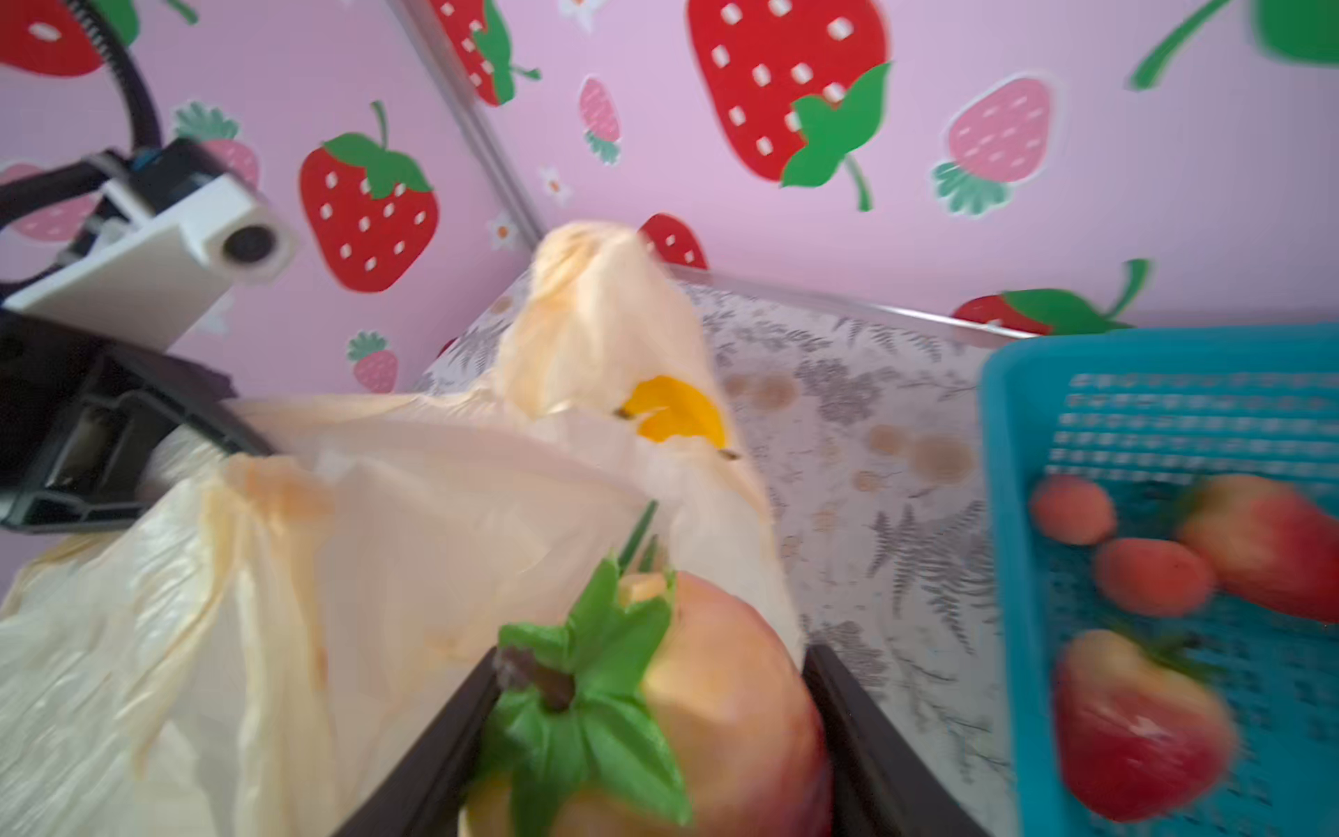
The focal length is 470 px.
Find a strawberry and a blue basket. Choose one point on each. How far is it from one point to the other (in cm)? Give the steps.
Strawberry: pixel (792, 65), depth ≈ 38.2 cm
Blue basket: pixel (1132, 411), depth ≈ 27.2 cm
Offset in the image plane ≈ 31.2 cm
Depth offset = 38.2 - 27.2 = 11.0 cm
Distance = √(offset in the image plane² + depth offset²) = √(31.2² + 11.0²) = 33.1 cm
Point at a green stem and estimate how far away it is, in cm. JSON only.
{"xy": [867, 201], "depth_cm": 42.3}
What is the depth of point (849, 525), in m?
0.352
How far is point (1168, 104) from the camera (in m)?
0.270
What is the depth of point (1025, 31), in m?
0.285
